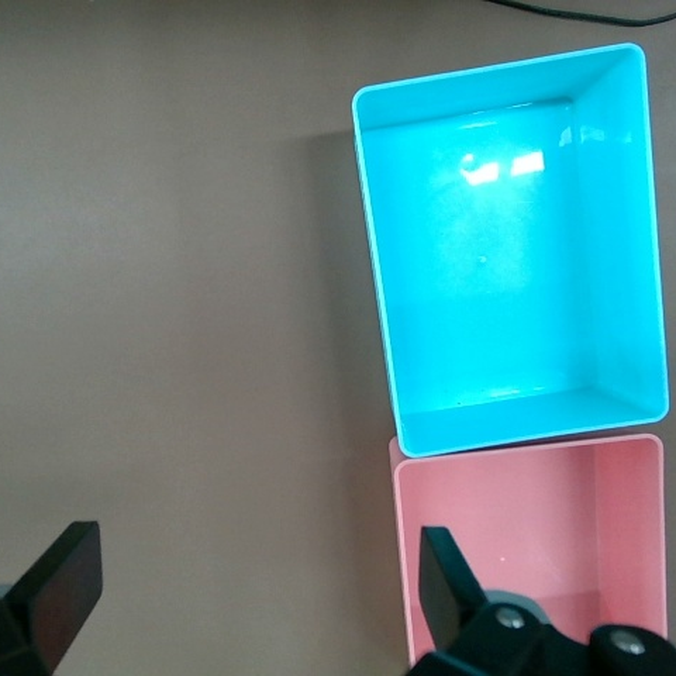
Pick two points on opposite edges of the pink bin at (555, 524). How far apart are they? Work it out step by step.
True size: about 25.3 cm
Edges: (400, 550), (664, 527)
Size in the image = sqrt((664 - 400)^2 + (550 - 527)^2) = 265 px
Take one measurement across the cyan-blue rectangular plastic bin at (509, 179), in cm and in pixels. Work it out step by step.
True size: about 32.4 cm
Edges: (495, 66), (547, 437)
Size in the image = sqrt((547 - 495)^2 + (437 - 66)^2) = 375 px
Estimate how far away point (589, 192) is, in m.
0.542
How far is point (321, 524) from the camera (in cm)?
59.9
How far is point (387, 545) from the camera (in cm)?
60.0
